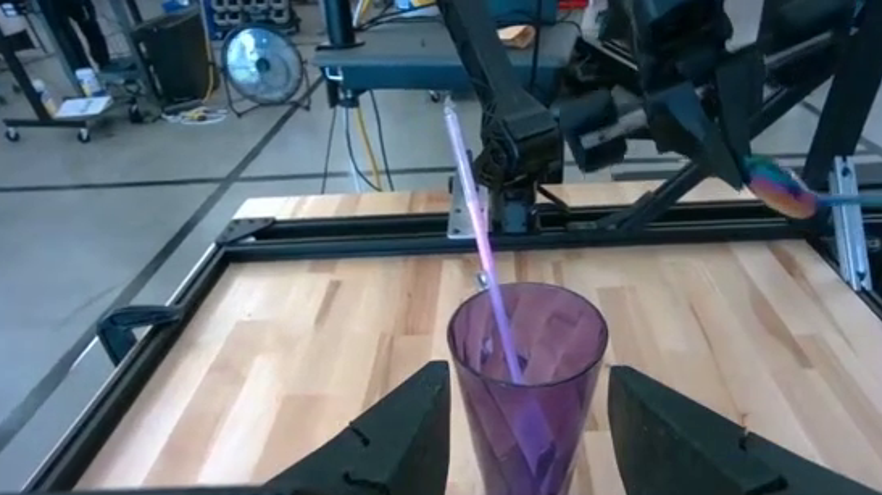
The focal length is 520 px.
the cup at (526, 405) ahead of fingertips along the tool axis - 140 mm
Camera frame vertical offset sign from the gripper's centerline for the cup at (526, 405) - down
